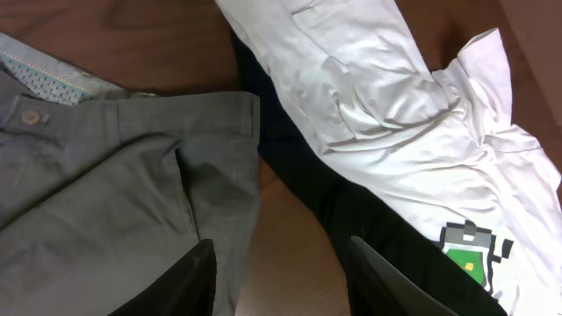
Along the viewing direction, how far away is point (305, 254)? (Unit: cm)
33.8 cm
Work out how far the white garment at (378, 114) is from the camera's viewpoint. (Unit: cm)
34.4 cm
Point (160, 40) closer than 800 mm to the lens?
yes
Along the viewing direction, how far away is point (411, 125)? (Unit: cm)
34.7 cm
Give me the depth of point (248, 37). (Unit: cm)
34.1 cm
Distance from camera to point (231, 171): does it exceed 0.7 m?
no
